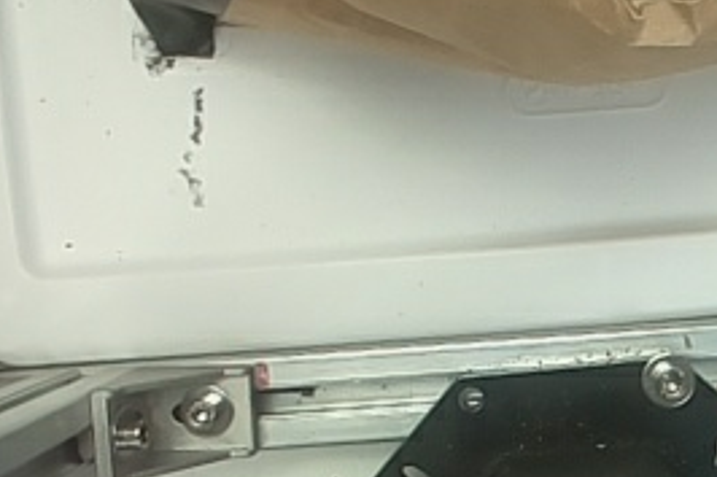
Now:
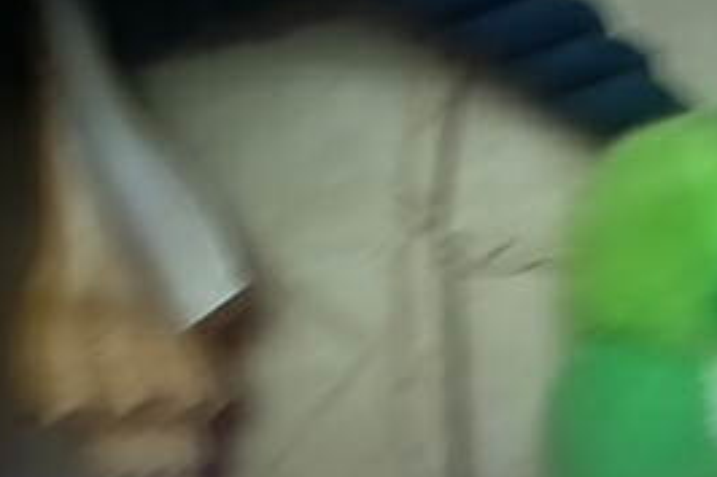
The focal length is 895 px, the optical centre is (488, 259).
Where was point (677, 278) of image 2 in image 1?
out of view
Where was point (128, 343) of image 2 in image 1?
out of view
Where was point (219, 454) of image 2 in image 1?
out of view
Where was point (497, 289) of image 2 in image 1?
out of view
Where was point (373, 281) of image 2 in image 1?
out of view
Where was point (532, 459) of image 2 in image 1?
out of view
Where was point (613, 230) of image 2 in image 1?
out of view
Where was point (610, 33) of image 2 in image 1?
out of view
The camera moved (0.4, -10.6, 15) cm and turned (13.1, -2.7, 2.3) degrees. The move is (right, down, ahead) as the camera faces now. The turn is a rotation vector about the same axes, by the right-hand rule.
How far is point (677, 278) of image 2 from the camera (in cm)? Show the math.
In image 1: out of view, so can't triangulate
Depth ≈ 11.4 cm
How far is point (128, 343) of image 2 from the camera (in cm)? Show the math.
In image 1: out of view, so can't triangulate
Depth ≈ 12.5 cm
